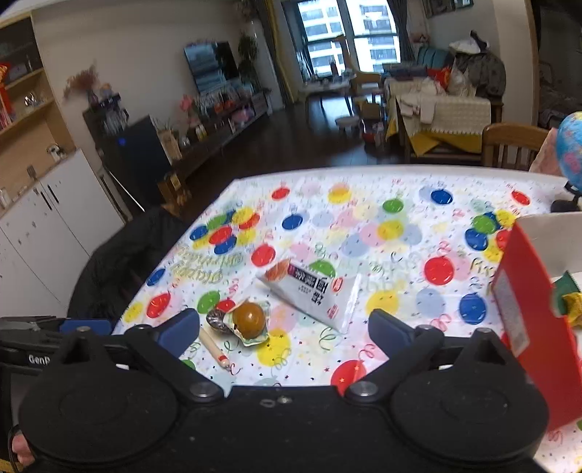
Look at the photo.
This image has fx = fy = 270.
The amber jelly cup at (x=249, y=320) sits 30.3 cm from the camera.
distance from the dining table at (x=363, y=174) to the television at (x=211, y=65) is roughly 365.2 cm
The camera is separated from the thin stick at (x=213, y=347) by 31.4 cm.
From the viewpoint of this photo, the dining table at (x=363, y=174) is 53.8 cm away.
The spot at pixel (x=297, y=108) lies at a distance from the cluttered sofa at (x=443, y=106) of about 298.5 cm.
